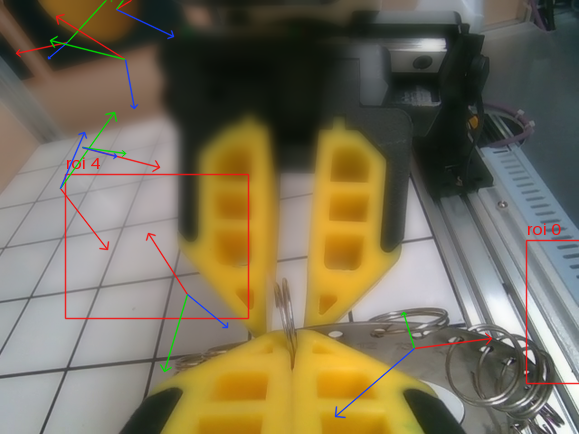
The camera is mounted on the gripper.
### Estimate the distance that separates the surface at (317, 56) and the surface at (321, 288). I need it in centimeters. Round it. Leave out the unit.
7

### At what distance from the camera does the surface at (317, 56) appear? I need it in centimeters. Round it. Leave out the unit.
11

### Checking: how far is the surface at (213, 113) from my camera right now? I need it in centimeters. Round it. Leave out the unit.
11

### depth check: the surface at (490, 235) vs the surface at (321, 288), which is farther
surface at (490, 235)

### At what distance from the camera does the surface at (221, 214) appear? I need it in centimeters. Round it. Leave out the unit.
11

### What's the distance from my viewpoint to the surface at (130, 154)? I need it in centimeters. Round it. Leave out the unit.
64

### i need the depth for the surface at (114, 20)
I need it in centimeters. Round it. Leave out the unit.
66

